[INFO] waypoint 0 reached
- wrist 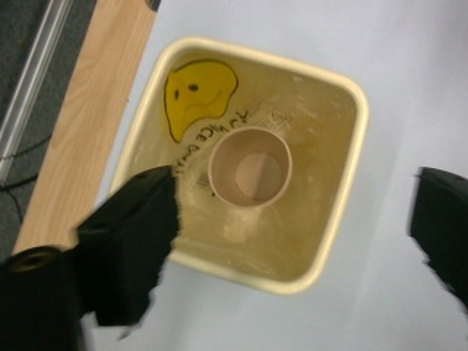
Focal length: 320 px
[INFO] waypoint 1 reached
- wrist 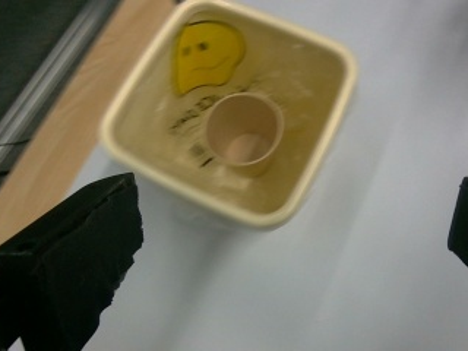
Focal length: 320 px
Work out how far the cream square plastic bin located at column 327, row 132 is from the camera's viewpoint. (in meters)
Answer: Looking through the camera, the cream square plastic bin located at column 327, row 132 is about 0.222 m away.
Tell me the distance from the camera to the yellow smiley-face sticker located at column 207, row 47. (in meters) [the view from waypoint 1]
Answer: The yellow smiley-face sticker located at column 207, row 47 is at a depth of 0.292 m.
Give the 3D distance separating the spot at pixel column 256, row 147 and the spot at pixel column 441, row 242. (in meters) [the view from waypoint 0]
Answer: Measured point to point, the spot at pixel column 256, row 147 and the spot at pixel column 441, row 242 are 0.263 m apart.
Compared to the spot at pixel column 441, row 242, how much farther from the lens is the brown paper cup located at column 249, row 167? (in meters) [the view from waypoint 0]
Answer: Subtracting the depth of the spot at pixel column 441, row 242 from that of the brown paper cup located at column 249, row 167 gives 0.280 m.
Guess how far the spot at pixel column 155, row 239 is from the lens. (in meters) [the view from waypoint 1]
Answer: The spot at pixel column 155, row 239 appears at a camera distance of 0.372 m.
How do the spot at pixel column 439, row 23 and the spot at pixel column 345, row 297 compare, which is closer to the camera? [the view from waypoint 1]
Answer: Of the spot at pixel column 439, row 23 and the spot at pixel column 345, row 297, the shallower in depth is the spot at pixel column 345, row 297.
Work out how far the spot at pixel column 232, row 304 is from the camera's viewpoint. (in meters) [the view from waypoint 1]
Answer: The depth of the spot at pixel column 232, row 304 is 0.341 m.
